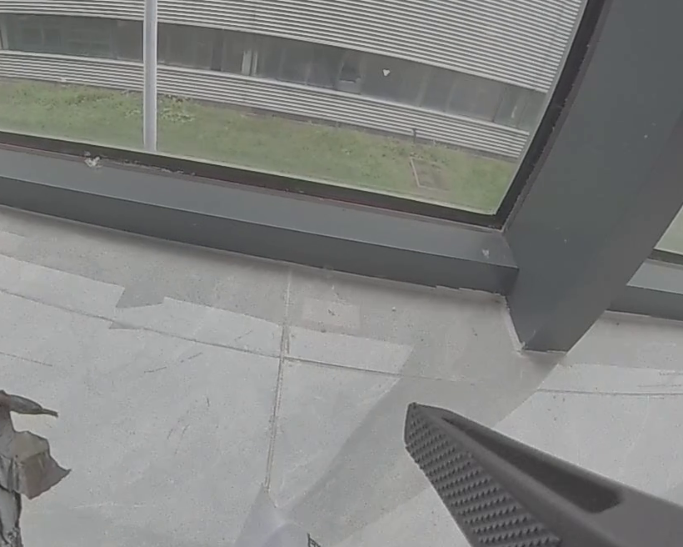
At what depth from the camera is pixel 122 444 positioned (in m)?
0.297

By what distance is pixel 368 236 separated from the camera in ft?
1.582

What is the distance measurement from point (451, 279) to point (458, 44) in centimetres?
25.2

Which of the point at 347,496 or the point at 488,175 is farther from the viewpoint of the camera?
the point at 488,175

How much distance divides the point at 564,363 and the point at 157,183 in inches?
19.74

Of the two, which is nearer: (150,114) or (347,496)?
(347,496)

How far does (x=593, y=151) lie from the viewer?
0.405 metres

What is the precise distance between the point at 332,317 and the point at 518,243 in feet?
0.777

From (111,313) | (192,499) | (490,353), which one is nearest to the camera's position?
(192,499)

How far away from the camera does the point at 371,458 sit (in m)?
0.358

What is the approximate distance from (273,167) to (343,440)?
0.302 m

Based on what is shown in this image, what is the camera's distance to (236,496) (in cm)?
30.3

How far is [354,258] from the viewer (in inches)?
19.04

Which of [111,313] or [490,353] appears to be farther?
[490,353]

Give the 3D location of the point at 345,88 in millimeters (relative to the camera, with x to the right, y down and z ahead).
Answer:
(11, -190, 437)

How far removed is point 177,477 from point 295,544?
0.391 ft

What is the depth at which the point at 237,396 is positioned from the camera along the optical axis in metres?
0.359

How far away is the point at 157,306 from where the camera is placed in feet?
1.291

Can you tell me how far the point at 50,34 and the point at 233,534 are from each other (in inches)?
20.18

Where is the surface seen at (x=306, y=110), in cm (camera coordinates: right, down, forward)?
(-3.2, -17.4, 44.9)

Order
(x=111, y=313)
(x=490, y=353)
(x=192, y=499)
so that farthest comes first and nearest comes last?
(x=490, y=353)
(x=111, y=313)
(x=192, y=499)

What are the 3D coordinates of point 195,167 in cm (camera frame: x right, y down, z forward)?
(-16.9, -12.4, 48.1)

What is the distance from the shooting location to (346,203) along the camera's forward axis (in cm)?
51.1
